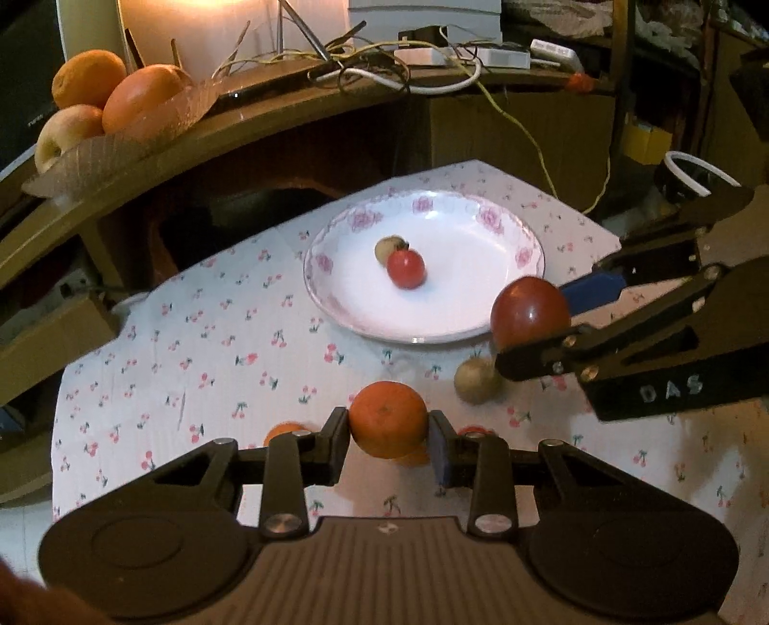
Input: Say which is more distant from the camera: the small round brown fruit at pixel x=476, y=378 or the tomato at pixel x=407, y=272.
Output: tomato
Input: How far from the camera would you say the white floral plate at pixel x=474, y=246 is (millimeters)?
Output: 298
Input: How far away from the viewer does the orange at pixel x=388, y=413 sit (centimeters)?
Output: 14.0
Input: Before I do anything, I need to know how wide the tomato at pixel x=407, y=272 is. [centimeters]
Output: 2.8
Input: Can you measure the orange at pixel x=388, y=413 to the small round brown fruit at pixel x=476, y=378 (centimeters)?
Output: 7.9
